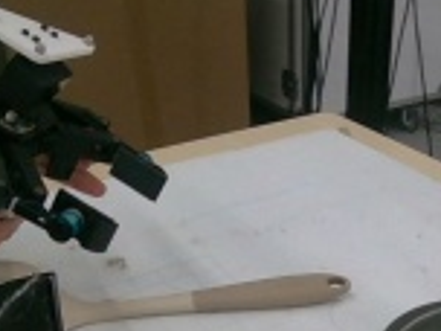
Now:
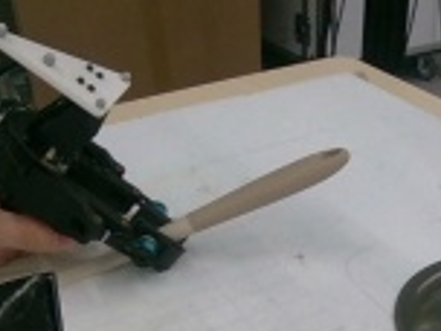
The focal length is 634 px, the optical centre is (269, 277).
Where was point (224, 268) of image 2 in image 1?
[214, 316]
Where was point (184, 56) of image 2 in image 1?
[175, 111]
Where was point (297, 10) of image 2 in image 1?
[284, 66]
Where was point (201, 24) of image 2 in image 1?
[191, 80]
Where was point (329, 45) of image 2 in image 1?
[314, 99]
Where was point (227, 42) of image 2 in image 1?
[217, 98]
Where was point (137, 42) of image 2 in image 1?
[129, 97]
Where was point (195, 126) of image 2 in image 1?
[186, 180]
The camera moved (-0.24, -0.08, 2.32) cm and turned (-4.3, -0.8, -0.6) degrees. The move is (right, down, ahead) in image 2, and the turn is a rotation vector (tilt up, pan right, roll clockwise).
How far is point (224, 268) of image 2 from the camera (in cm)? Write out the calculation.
In image 1: (214, 316)
Lens distortion: small
Without the rotation = (214, 316) rotated by (4.3, 0.8, 0.6) degrees = (223, 268)
Parallax in x = 223 − 224 = -1 px, too small to triangulate
Depth by eye ≈ 44.1 cm
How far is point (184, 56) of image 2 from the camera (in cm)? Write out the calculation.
In image 1: (175, 111)
Lens distortion: small
Without the rotation = (175, 111) rotated by (4.3, 0.8, 0.6) degrees = (184, 58)
Parallax in y = 58 − 56 = 2 px, too small to triangulate
Depth by eye ≈ 209.8 cm
